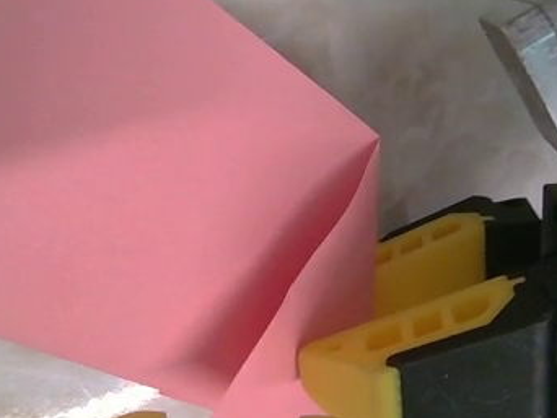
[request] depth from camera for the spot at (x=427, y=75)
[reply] 23.6 centimetres
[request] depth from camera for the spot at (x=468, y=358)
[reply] 14.1 centimetres
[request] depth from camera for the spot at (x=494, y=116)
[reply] 26.0 centimetres
